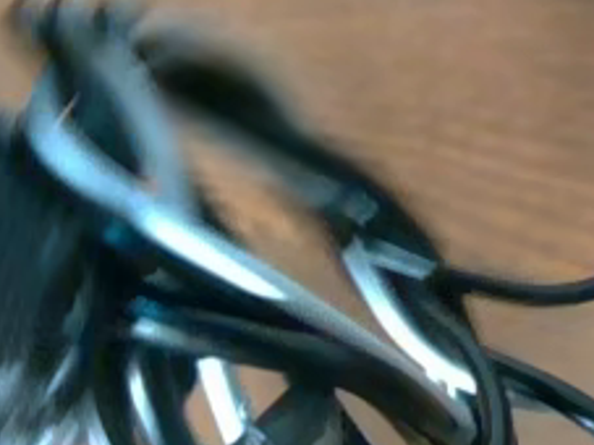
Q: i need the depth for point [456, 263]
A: approx. 40.9 centimeters
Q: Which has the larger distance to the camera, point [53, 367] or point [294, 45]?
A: point [294, 45]
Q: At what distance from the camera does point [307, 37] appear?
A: approx. 54.9 centimeters
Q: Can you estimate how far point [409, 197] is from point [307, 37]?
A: approx. 15.8 centimeters
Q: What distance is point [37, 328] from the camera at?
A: approx. 9.3 centimeters
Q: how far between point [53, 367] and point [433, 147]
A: approx. 35.7 centimeters
